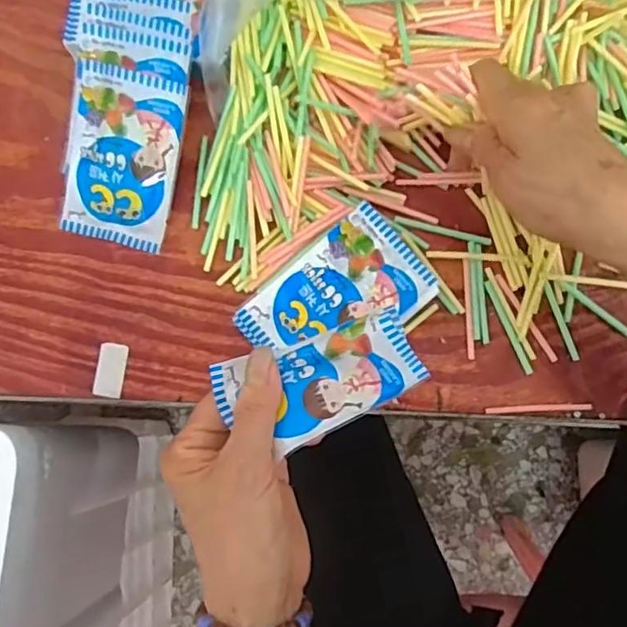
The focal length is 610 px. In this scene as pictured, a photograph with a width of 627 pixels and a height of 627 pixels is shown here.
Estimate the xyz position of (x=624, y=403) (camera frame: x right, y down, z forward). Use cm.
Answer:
(18.6, 5.4, 36.2)

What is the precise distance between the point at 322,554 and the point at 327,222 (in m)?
0.268

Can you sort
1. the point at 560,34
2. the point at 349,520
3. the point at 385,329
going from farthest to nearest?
the point at 349,520, the point at 560,34, the point at 385,329

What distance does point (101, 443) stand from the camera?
0.489m

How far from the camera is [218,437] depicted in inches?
12.09

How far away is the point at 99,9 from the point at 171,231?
0.140 meters

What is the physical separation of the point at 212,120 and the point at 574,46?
0.750 feet

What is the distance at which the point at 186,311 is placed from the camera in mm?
381

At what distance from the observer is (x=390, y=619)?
47.7 cm

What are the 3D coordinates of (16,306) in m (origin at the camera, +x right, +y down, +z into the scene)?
(-0.185, -0.005, 0.385)

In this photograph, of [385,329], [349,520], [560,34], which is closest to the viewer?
[385,329]

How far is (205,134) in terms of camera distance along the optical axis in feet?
1.293

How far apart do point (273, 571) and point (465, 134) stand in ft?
0.816

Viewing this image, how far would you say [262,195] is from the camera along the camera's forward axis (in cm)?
37.9

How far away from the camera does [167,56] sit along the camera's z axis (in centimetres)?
36.9

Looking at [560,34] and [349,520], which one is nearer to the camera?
[560,34]

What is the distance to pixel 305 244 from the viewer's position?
1.229 feet

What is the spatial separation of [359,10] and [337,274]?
162 millimetres

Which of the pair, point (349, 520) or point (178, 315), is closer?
point (178, 315)

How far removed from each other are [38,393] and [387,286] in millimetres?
223

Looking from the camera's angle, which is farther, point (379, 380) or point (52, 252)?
point (52, 252)

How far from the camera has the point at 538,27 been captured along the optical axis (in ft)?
1.210

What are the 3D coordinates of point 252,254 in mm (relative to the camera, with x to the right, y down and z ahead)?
(-37, -36, 379)
